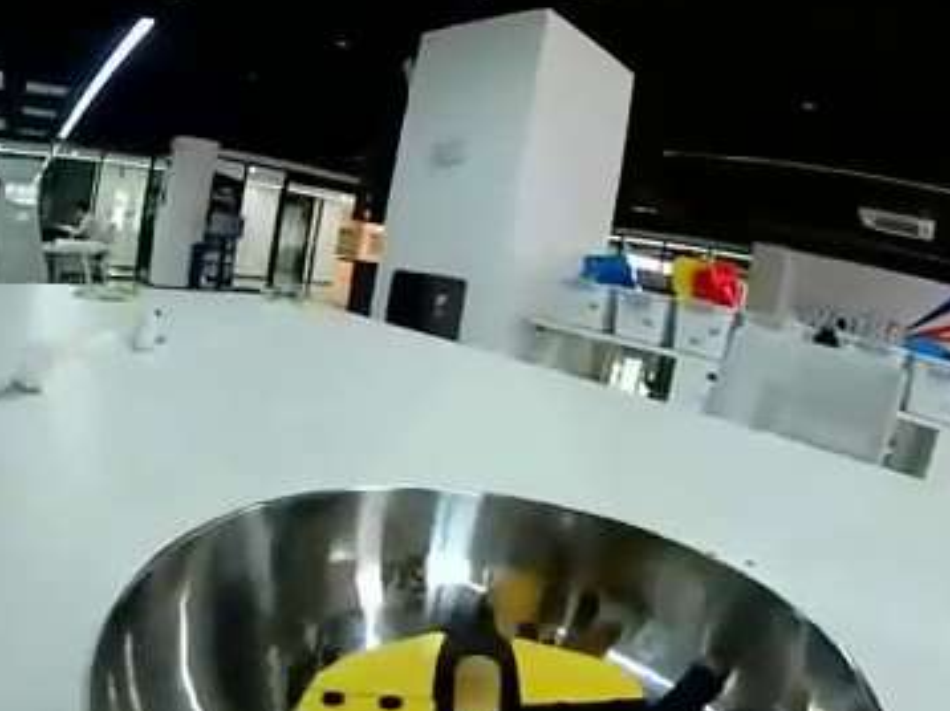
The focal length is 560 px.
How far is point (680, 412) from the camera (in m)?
0.974
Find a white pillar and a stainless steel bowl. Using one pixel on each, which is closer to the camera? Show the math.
White pillar: pixel (513, 136), depth ≈ 285.2 cm
Stainless steel bowl: pixel (295, 582), depth ≈ 17.0 cm
Comparison: 17.0 < 285.2
Answer: stainless steel bowl
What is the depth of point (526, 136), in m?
2.799
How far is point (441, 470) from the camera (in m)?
0.500
